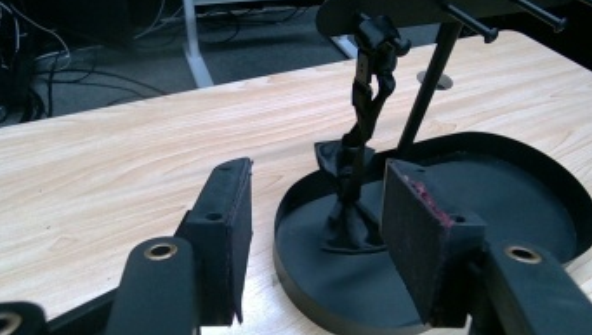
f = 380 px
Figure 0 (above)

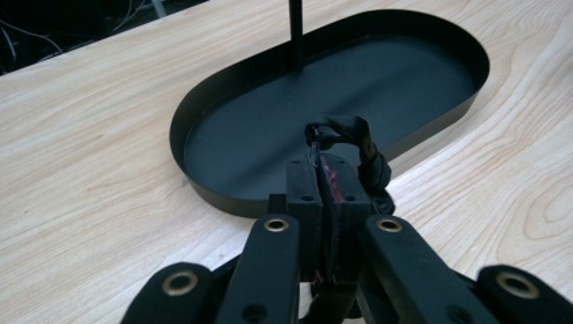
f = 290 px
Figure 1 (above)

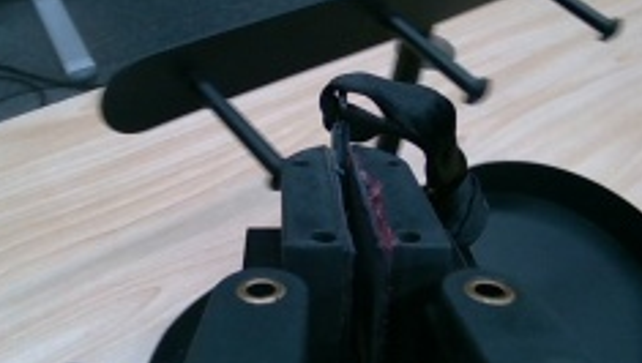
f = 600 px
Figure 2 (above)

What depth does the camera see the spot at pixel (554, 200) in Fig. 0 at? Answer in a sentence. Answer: The picture puts the spot at pixel (554, 200) in Fig. 0 at a depth of 38 centimeters.
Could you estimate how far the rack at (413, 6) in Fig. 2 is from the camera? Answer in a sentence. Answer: The camera depth at the rack at (413, 6) in Fig. 2 is 19 centimeters.
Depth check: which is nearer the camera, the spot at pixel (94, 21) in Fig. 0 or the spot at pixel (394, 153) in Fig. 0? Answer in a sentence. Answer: When the spot at pixel (94, 21) in Fig. 0 and the spot at pixel (394, 153) in Fig. 0 are compared by distance to the camera, the closer is the spot at pixel (394, 153) in Fig. 0.
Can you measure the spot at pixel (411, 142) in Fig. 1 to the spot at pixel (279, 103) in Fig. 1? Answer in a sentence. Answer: As the crow flies, the spot at pixel (411, 142) in Fig. 1 to the spot at pixel (279, 103) in Fig. 1 is 13 centimeters.
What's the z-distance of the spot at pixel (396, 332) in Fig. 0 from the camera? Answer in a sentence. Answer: By my estimate, the spot at pixel (396, 332) in Fig. 0 is 26 centimeters from the camera.
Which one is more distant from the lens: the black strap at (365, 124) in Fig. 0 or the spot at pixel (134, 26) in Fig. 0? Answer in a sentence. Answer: Between the spot at pixel (134, 26) in Fig. 0 and the black strap at (365, 124) in Fig. 0, the one that lies farther from the camera is the spot at pixel (134, 26) in Fig. 0.
